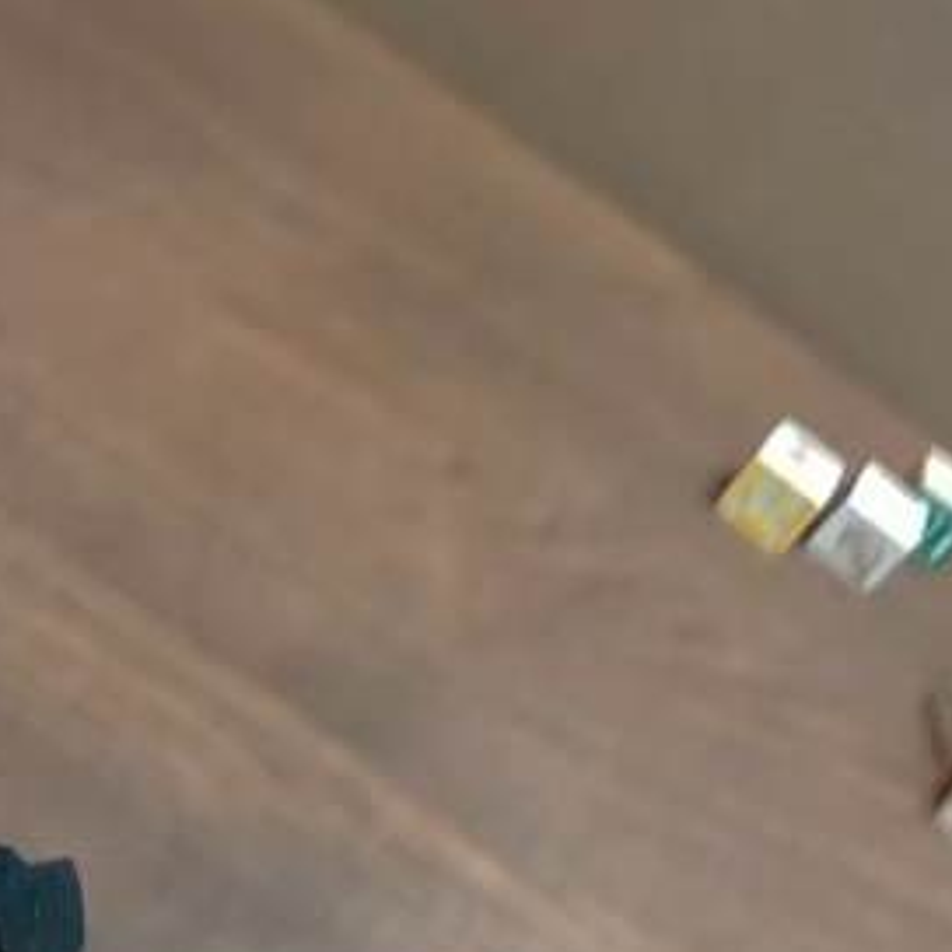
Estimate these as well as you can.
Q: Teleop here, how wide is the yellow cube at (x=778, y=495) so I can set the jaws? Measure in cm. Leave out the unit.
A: 3.0
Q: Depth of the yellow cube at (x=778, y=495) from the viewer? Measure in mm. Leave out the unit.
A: 411
